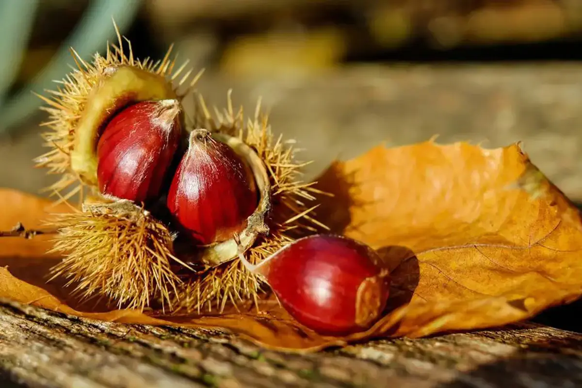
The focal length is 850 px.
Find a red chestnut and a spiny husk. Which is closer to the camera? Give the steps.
Red chestnut: at (328, 283), depth ≈ 18.3 cm
Spiny husk: at (279, 218), depth ≈ 22.6 cm
Depths: 18.3 < 22.6
Closer: red chestnut
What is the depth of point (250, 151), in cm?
22.6
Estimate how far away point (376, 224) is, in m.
0.237
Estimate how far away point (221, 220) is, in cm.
20.9
